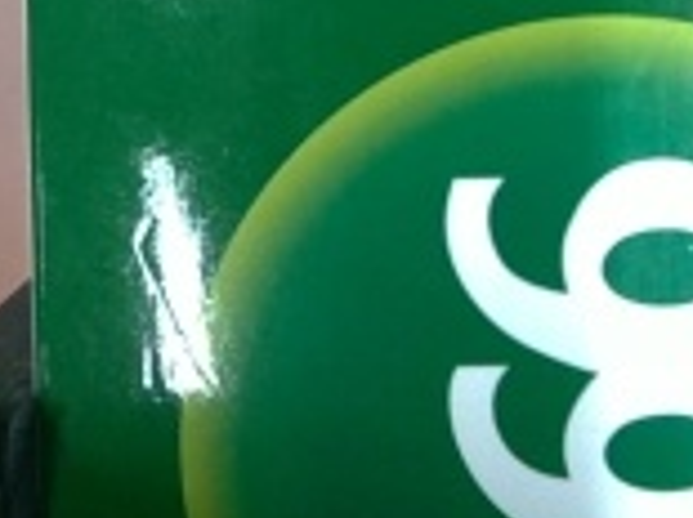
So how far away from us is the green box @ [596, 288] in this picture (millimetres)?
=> The estimated depth of the green box @ [596, 288] from the camera is 63 millimetres.
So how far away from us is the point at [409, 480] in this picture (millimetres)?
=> The estimated depth of the point at [409, 480] from the camera is 66 millimetres.
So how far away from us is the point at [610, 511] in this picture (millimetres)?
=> The estimated depth of the point at [610, 511] from the camera is 64 millimetres.
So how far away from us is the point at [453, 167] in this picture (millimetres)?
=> The estimated depth of the point at [453, 167] from the camera is 63 millimetres.
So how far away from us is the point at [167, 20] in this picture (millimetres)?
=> The estimated depth of the point at [167, 20] from the camera is 66 millimetres.
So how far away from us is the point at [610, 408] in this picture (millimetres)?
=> The estimated depth of the point at [610, 408] from the camera is 63 millimetres.
